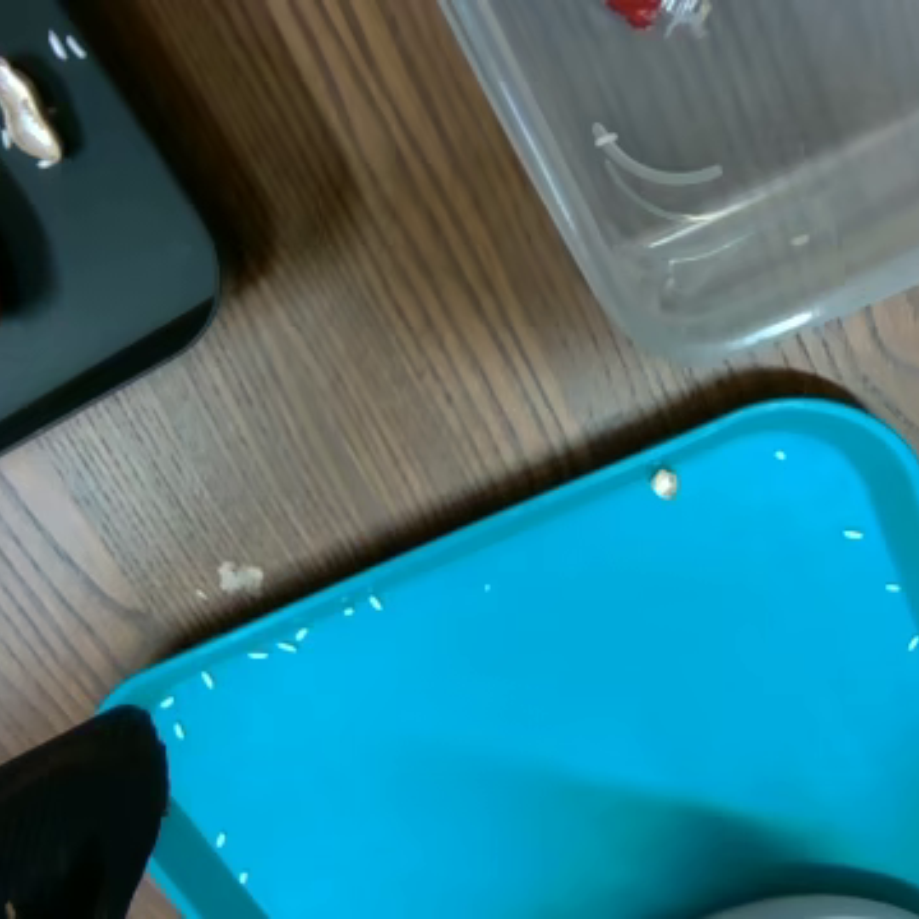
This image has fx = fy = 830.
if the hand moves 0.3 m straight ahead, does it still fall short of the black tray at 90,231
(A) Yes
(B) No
(B)

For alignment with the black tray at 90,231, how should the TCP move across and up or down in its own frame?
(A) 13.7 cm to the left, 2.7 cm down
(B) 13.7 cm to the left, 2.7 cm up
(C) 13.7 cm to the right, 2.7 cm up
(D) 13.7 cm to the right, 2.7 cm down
(B)

